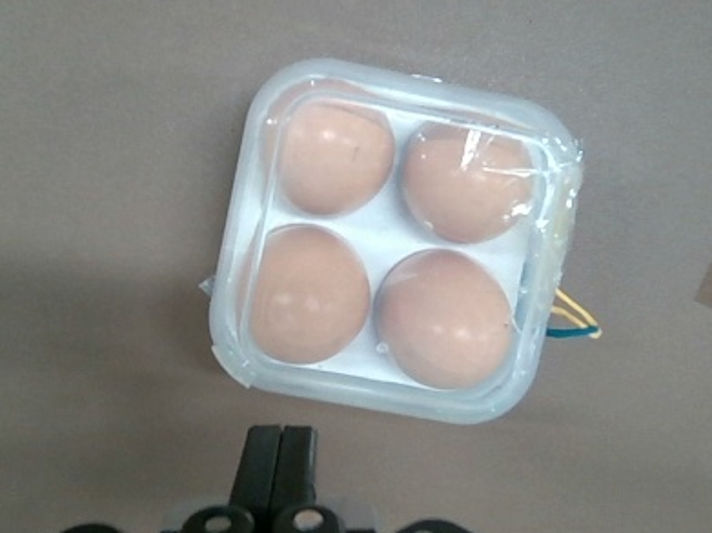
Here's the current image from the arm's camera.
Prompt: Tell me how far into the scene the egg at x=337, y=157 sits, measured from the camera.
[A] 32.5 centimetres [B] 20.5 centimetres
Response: B

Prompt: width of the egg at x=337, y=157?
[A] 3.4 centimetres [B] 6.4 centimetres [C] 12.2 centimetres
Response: A

